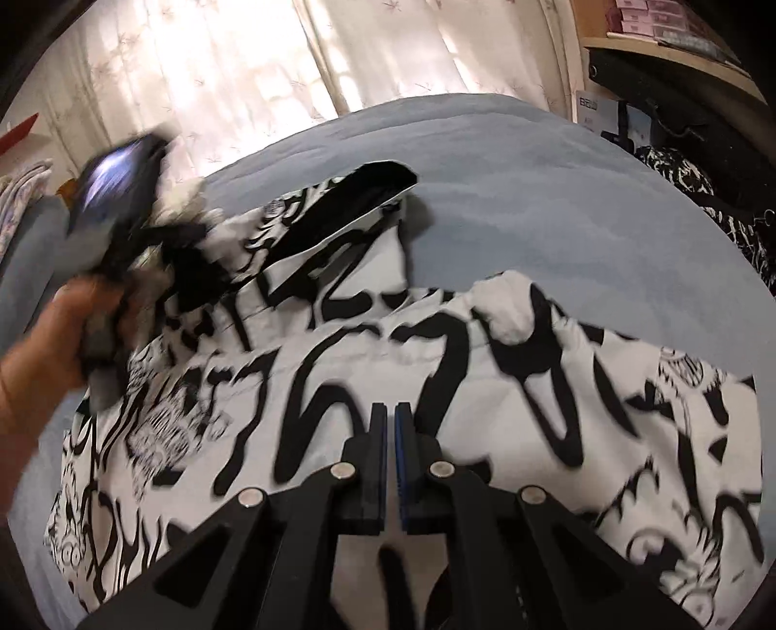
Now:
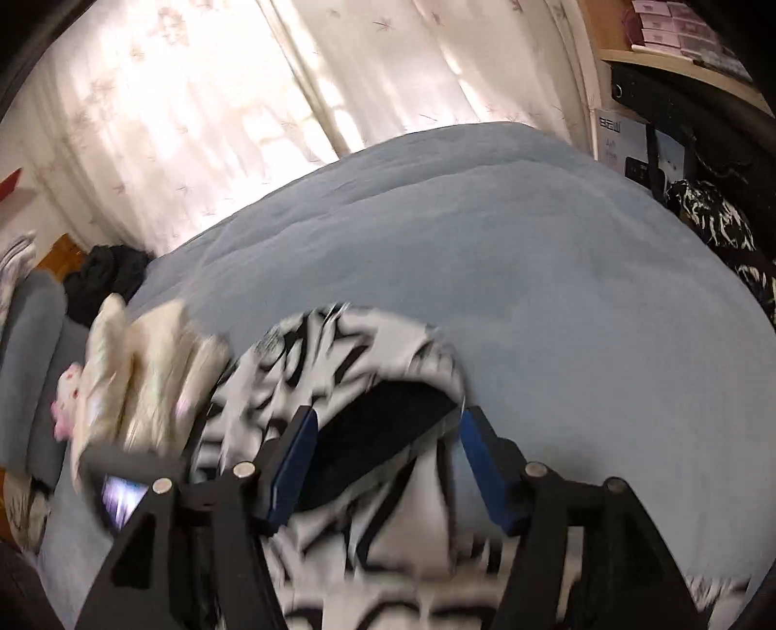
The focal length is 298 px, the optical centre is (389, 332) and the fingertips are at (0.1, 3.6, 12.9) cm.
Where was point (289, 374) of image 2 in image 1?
[285, 218]
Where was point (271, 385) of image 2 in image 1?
[269, 227]
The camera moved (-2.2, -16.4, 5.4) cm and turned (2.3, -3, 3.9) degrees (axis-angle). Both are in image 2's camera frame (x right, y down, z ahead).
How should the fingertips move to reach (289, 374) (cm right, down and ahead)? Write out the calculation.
Same point in image 1: (285, 218)
Lens distortion: too large to triangulate
Depth: about 28.6 cm
Right of the camera: about -10.1 cm
Down from the camera: about 4.2 cm
From the fingertips = (right, down, depth) - fingertips = (-10.1, 4.2, 28.6) - (0.1, 3.6, 12.9) = (-10.2, 0.6, 15.7) cm
Is that point where the fingertips would close? no
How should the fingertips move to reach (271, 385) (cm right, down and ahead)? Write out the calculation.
Same point in image 1: (269, 227)
Lens distortion: too large to triangulate
Depth: about 28.6 cm
Right of the camera: about -12.1 cm
Down from the camera: about 5.5 cm
From the fingertips = (right, down, depth) - fingertips = (-12.1, 5.5, 28.6) - (0.1, 3.6, 12.9) = (-12.2, 1.9, 15.7) cm
Is that point where the fingertips would close? no
